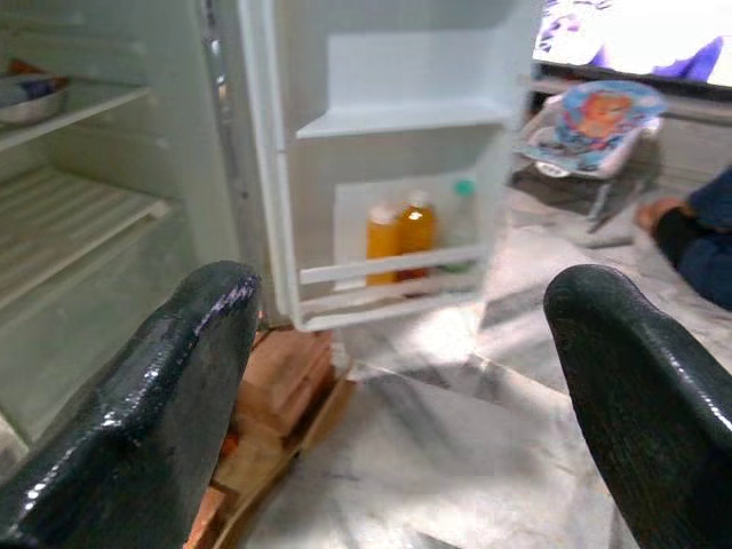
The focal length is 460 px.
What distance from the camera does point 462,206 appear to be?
0.756 meters

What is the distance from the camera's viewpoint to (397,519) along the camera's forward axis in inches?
31.90

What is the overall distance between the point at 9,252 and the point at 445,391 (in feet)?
2.667

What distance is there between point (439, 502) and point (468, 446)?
0.128m

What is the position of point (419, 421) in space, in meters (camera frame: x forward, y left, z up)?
(0.950, -0.110, -0.314)

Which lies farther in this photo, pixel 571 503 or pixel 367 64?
pixel 571 503

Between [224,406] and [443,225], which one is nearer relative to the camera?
[224,406]

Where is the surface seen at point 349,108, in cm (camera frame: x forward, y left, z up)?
(62.1, 2.2, 21.9)

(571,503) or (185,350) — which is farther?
(571,503)

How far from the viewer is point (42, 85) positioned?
0.523m

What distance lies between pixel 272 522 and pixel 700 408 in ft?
2.873

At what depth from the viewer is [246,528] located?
78.7cm

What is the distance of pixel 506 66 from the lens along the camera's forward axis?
0.610m

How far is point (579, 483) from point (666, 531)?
37.76 inches

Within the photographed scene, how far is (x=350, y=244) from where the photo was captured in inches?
29.92

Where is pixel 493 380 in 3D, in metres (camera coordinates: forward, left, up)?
(1.039, -0.289, -0.250)

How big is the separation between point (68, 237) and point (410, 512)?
70.8cm

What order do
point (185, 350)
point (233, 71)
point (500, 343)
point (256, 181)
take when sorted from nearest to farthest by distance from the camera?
point (185, 350)
point (233, 71)
point (256, 181)
point (500, 343)

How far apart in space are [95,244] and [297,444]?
19.16 inches

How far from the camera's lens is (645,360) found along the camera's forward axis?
70 mm

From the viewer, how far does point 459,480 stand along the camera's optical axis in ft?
2.839

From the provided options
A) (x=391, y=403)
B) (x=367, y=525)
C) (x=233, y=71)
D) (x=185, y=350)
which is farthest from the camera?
(x=391, y=403)

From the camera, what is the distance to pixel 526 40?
57.4 cm
